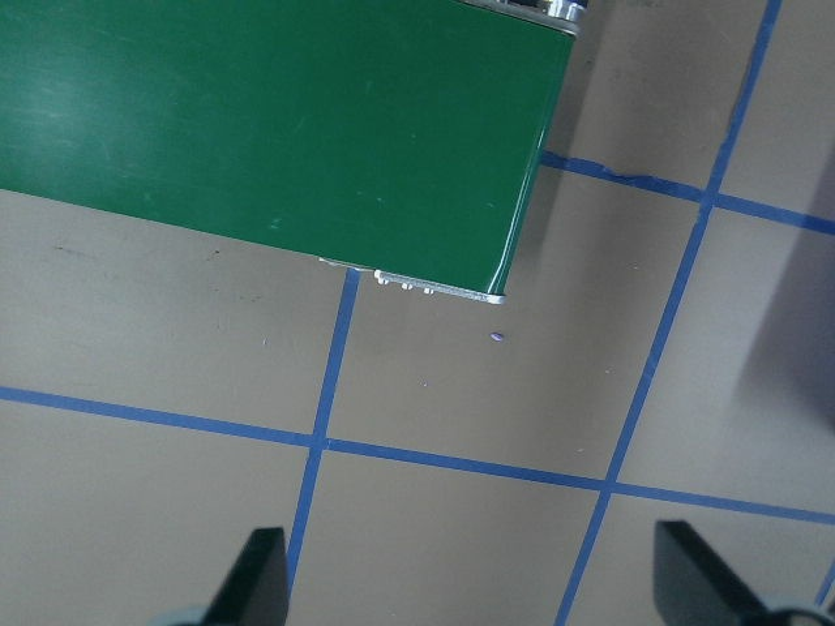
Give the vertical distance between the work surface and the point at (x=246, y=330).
0.0 cm

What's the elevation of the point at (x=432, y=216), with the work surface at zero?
7.2 cm

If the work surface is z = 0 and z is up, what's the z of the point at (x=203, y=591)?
0.0 cm

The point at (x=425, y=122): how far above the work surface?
7.0 cm

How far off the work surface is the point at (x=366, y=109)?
7.0 cm

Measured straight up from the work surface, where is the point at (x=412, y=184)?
7.1 cm

